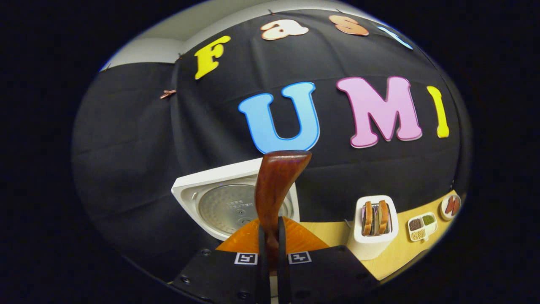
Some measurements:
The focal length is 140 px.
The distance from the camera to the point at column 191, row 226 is 0.604 metres.
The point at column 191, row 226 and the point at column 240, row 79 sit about 0.958 metres from each other.
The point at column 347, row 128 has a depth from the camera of 0.431 metres.
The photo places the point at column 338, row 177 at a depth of 0.484 metres.
